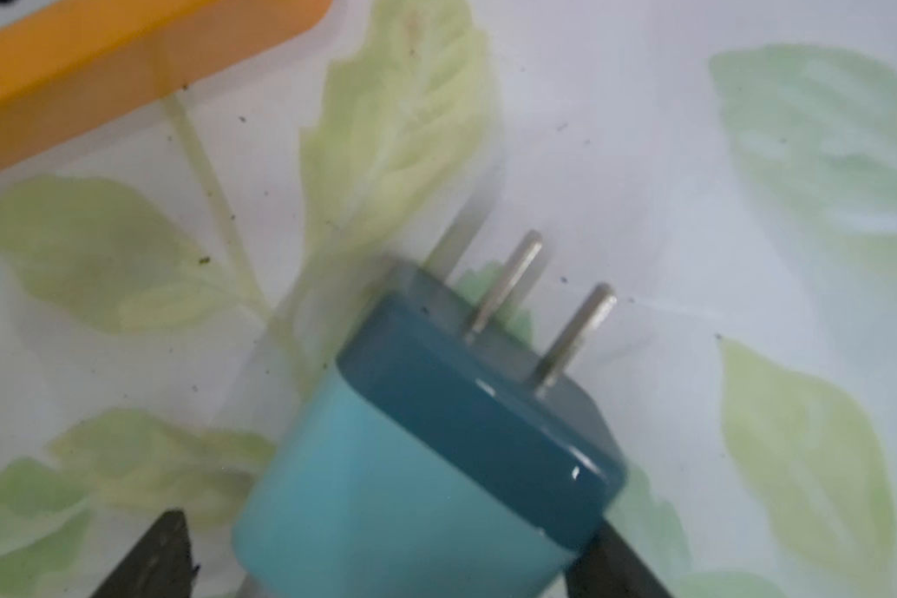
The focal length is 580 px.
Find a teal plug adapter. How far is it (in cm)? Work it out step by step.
Pixel: (445, 476)
Opposite edges: (334, 369), (587, 542)
Span in the image = √((587 − 334)² + (542 − 369)²) = 306 px
Physical span ≈ 4.2 cm
Distance = focal length × physical span / span in the image = 580 × 4.2 / 306 = 8.0 cm
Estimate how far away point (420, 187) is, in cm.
10.1
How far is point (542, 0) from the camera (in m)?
0.096
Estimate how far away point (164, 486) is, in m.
0.112
